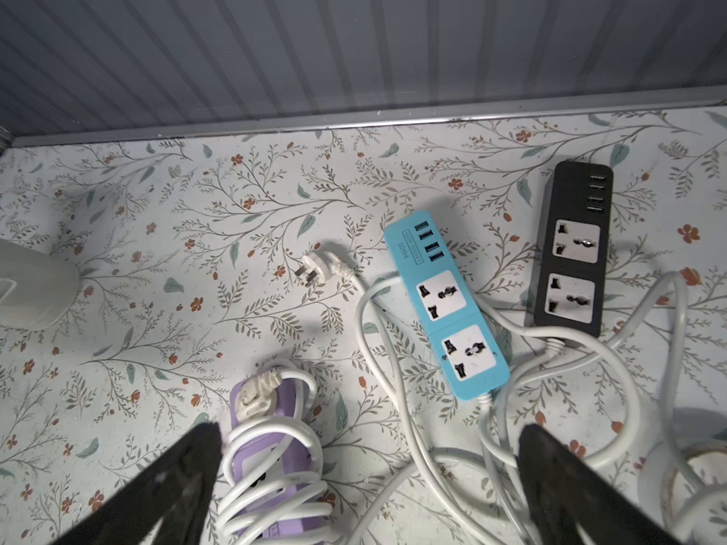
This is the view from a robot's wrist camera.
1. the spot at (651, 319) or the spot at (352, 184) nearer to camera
The spot at (651, 319).
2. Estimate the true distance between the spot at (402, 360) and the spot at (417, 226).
12.0 centimeters.
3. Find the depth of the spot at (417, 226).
28.7 centimeters.
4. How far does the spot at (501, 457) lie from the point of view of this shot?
22.0 centimeters.
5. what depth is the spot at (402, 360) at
29.4 centimeters.
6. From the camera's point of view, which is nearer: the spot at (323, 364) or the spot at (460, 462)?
The spot at (460, 462).
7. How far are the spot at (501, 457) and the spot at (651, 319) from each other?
17.5 centimeters.
